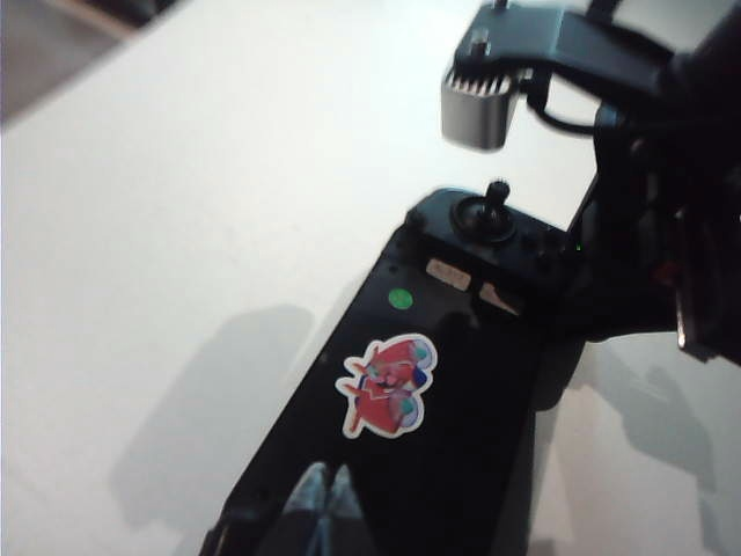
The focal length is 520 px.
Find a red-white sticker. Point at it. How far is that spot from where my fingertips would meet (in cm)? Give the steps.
Where the fingertips would meet: pixel (328, 490), depth ≈ 9.5 cm
Red-white sticker: pixel (388, 386), depth ≈ 19.0 cm
Forward = object depth - fingertip depth = 19.0 - 9.5 = 9.5 cm
Right of the fingertips ≈ 1.2 cm
Down from the fingertips ≈ 0.1 cm
Distance = √(forward² + right² + down²) = √(9.5² + 1.2² + 0.1²) = 9.6 cm
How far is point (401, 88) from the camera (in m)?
0.358
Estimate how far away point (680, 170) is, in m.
0.174
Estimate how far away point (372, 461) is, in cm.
17.2
